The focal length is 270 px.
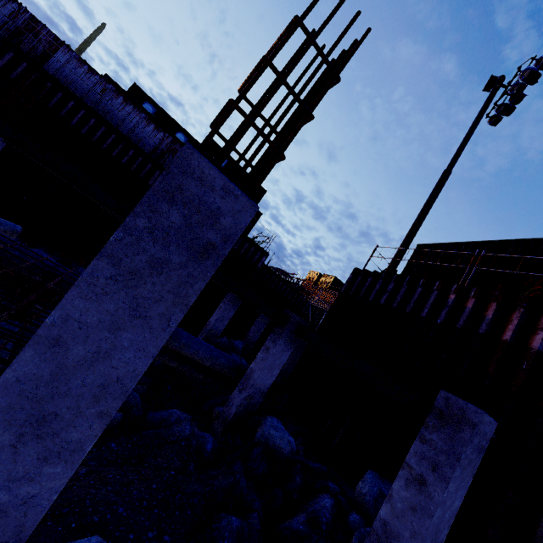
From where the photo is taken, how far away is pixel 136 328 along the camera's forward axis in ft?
5.39

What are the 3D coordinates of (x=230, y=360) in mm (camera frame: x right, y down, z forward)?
(-1482, 3194, 9781)

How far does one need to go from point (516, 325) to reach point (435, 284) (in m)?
2.36

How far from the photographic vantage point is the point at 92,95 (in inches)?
588

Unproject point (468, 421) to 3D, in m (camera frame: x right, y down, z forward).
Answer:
(2.85, 2.16, 3.92)

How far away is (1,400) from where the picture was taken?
55.0 inches

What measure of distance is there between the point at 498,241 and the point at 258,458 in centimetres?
992

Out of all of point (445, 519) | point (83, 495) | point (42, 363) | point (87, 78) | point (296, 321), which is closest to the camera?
point (42, 363)

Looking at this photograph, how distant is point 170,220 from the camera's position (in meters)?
1.65

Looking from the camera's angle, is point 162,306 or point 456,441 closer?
point 162,306

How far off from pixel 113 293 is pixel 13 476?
1.09 metres

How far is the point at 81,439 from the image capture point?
1587 mm

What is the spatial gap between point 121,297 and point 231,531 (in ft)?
16.1

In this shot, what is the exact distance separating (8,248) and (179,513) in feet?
23.0

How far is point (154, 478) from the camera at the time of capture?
4988 millimetres

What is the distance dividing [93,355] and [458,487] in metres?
5.01

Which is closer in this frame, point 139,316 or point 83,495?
point 139,316

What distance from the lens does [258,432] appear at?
6.98 m

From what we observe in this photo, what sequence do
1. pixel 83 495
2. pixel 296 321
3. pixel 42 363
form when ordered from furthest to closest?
pixel 296 321, pixel 83 495, pixel 42 363

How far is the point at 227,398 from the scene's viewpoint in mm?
10312

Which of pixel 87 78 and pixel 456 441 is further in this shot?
pixel 87 78

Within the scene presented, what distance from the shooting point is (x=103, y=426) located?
1632mm

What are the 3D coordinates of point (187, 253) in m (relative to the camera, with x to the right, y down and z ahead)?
(-0.53, -0.12, 1.72)
